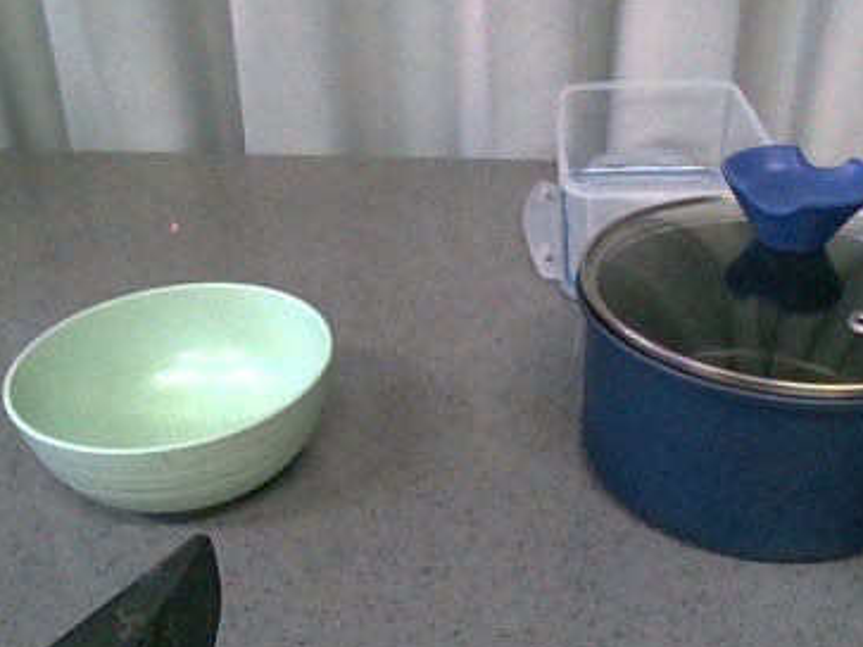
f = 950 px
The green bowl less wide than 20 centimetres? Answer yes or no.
Yes
